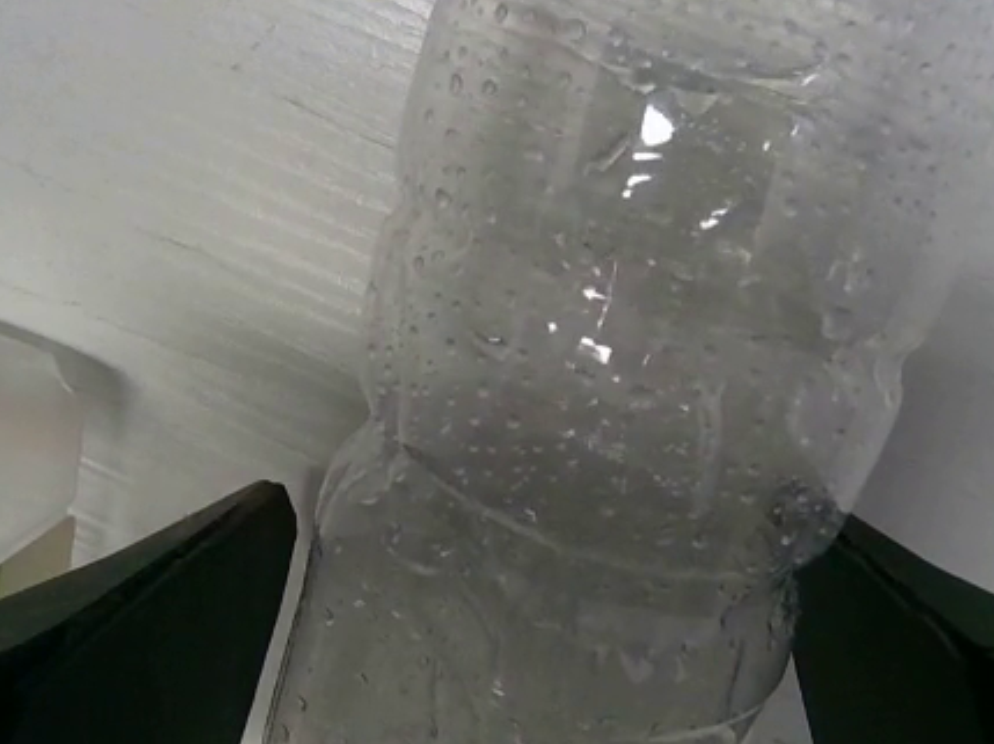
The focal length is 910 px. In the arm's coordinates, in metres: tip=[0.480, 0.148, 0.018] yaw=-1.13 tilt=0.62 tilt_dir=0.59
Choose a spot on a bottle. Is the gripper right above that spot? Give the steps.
Bottle: at (721, 68)
Going straight down, the gripper lands at: (532, 506)
Error right in the image ≈ 0.026 m
Error up in the image ≈ 0.067 m
Image right, in the arm's axes = (cos(yaw), sin(yaw)) = (cos(-1.13), sin(-1.13)) = (0.427, -0.904)
Image up, in the arm's axes = (-sin(yaw), cos(yaw)) = (0.904, 0.427)
Move = error right × image right + error up × image up = 0.026 × (0.427, -0.904) + 0.067 × (0.904, 0.427) = (0.072, 0.005) m
New position = tip + move = (0.480, 0.148) + (0.072, 0.005) = (0.552, 0.153) m
Length of the move = √(0.072² + 0.005²) = 0.072 m
Lined up (within 0.02 m)? 0.072 ≥ 0.02, so no
